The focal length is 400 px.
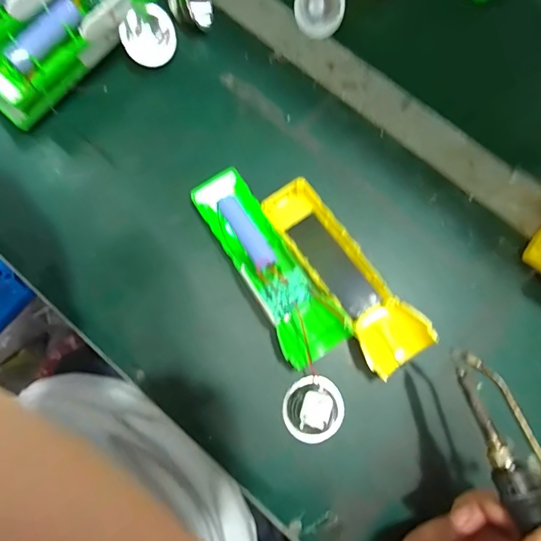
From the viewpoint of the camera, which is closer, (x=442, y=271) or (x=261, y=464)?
(x=261, y=464)

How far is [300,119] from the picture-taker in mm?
357

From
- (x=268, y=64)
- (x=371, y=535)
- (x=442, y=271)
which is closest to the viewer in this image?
(x=371, y=535)

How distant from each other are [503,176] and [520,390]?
17.4 centimetres

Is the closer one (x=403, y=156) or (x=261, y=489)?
(x=261, y=489)

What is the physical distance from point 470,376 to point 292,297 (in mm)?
127

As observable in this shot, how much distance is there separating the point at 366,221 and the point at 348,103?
0.350 feet

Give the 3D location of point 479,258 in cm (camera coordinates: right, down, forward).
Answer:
(17.4, -1.0, 33.3)

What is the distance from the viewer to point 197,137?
1.183 ft

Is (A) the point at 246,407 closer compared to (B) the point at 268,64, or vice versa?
(A) the point at 246,407

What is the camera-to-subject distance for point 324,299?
0.298 metres

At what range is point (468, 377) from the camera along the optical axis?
24.5 centimetres

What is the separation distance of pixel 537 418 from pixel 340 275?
0.693 ft

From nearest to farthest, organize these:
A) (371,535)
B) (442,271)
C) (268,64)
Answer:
(371,535), (442,271), (268,64)

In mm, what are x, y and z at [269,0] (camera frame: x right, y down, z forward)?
(-1, -268, 397)

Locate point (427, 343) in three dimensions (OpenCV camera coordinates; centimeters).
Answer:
(11.7, 5.4, 29.7)

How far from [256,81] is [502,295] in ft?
0.922

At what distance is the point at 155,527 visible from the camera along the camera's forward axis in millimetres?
314

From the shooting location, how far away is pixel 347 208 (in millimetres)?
353

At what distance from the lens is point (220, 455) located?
0.301 meters

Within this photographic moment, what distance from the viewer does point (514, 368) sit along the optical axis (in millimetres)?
302

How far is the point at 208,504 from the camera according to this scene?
0.351 metres

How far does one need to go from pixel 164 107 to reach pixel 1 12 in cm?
13.1
